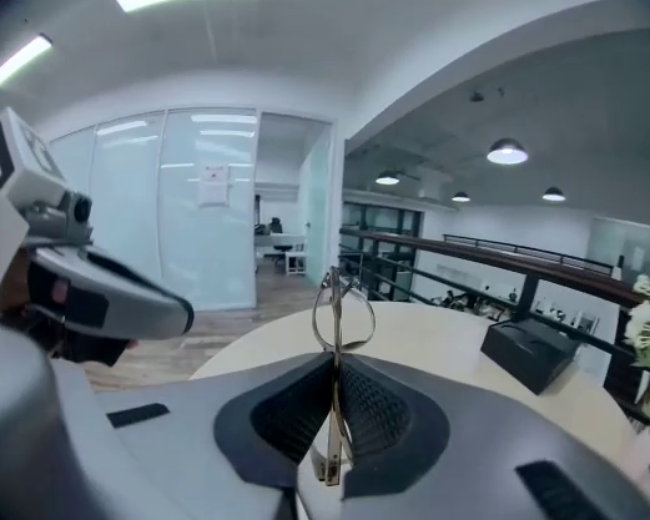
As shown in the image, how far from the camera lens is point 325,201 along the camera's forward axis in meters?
2.33

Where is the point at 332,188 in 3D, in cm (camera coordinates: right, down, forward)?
(8.4, -86.9, 222.6)

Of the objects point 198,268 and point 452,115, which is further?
point 452,115

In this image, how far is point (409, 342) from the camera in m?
0.46

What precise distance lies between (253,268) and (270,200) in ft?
10.12

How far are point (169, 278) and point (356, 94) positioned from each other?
317.2 cm

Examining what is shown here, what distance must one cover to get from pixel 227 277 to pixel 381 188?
480.1 centimetres

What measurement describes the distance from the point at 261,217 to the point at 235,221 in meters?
2.92

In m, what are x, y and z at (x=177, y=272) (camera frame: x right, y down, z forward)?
(-1.740, 0.136, 1.945)

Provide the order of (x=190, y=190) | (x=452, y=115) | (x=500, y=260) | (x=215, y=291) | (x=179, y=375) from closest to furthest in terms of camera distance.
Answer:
(x=500, y=260) < (x=179, y=375) < (x=190, y=190) < (x=215, y=291) < (x=452, y=115)

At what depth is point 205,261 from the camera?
202.6 cm

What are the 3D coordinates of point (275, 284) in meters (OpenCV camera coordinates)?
(-0.842, 0.416, 3.125)

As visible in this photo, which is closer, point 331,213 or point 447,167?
point 331,213

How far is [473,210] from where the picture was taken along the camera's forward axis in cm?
509.9

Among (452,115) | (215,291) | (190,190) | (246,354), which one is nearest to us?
(246,354)

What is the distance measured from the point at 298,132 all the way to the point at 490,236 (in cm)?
610.3

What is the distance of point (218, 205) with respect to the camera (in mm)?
1937

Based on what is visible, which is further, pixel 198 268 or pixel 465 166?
pixel 465 166

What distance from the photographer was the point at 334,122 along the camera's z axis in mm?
2029

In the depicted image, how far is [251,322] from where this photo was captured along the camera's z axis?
6.433ft

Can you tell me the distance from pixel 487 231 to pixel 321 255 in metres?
5.70

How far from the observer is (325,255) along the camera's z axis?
241.4cm

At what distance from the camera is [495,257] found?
69.3cm
